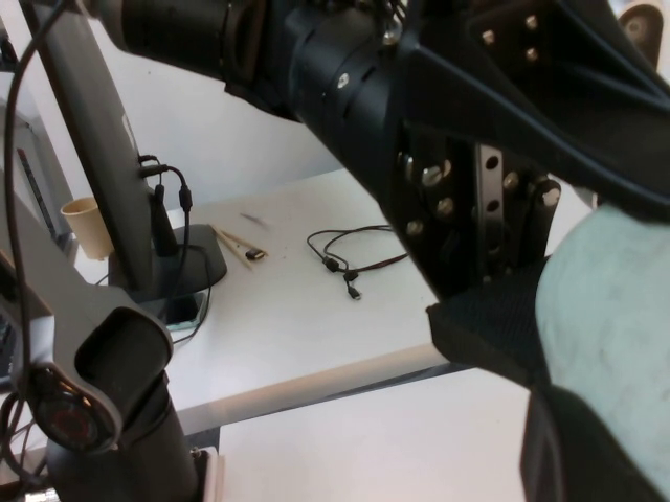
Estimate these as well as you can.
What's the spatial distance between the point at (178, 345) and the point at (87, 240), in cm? 37.7 cm
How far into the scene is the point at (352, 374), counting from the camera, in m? 0.689 m
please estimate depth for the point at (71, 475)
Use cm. 45.3 cm
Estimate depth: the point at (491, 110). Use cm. 14.4 cm
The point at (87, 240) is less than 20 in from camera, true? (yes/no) No
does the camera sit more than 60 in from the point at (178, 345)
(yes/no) No
